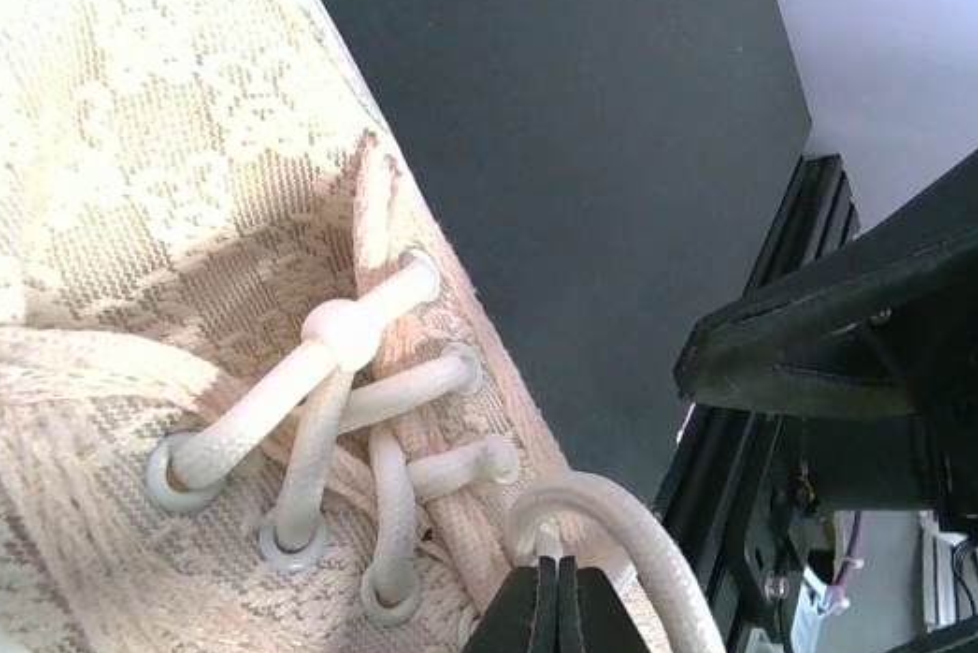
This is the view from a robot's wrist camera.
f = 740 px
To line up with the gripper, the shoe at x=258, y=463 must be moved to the right in this image.
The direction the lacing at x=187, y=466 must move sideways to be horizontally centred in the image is right.
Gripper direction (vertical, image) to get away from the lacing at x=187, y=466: down.
